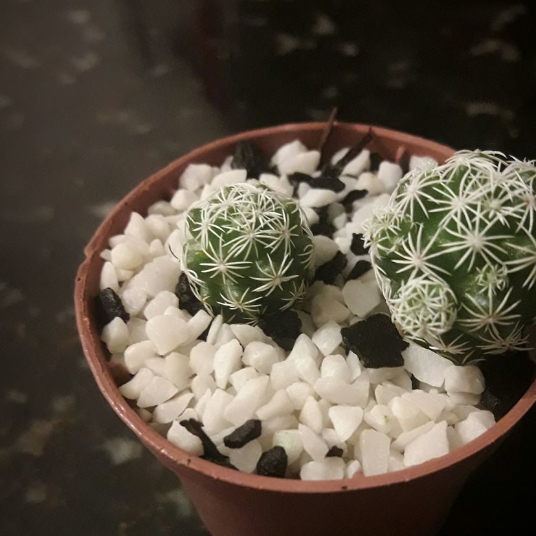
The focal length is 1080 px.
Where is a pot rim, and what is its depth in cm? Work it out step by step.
Location: (253, 480)
Opposite edges: (74, 290), (521, 417)
Span in the image = sqrt((521 - 74)^2 + (417 - 290)^2) = 465 px
True span ≈ 5.9 cm
Depth = focal length * true span / span in the image = 1080 * 5.9 / 465 = 13.7 cm
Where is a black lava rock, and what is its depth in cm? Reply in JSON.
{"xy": [375, 342], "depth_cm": 14.7}
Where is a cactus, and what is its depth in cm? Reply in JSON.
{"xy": [475, 255], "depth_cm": 12.9}
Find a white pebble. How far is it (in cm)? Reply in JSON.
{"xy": [227, 362], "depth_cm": 14.8}
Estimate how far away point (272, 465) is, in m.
0.14
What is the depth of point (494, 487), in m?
0.18
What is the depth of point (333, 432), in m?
0.14
